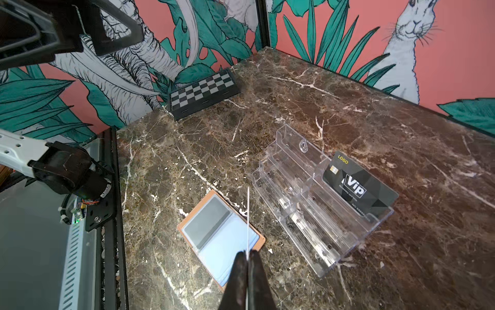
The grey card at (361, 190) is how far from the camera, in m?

0.230m

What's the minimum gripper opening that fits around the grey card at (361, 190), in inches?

2.0in

